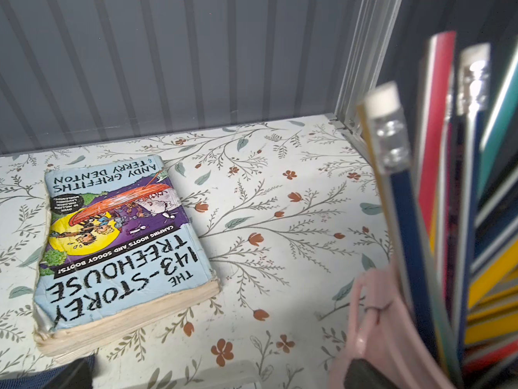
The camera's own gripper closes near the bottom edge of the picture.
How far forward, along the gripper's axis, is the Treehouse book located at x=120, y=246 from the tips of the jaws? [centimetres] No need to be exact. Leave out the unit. 14
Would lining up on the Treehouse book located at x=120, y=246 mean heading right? No.
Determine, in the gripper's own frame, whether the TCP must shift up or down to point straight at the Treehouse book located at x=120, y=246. down
